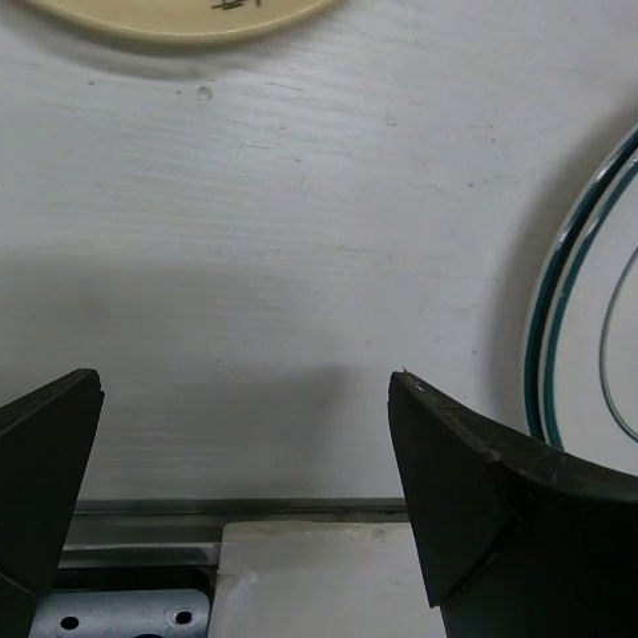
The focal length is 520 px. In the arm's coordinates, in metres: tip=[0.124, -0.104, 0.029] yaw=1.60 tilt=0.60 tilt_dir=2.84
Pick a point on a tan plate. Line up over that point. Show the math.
Tan plate: at (165, 20)
Where the gripper would land: (230, 358)
Gap right in the image ≈ -0.016 m
Gap up in the image ≈ 0.093 m
Image right, in the arm's axes = (cos(yaw), sin(yaw)) = (cos(1.60), sin(1.60)) = (-0.029, 1.000)
Image up, in the arm's axes = (-sin(yaw), cos(yaw)) = (-1.000, -0.029)
Move = gap right · image right + gap up · image up = -0.016 · (-0.029, 1.000) + 0.093 · (-1.000, -0.029) = (-0.093, -0.019) m
Goal = tip + move = (0.124, -0.104) + (-0.093, -0.019) = (0.031, -0.123) m
Distance to move = √((-0.093)² + (-0.019)²) = 0.095 m
Lined up already (within 0.02 m)? 0.095 ≥ 0.02, so no
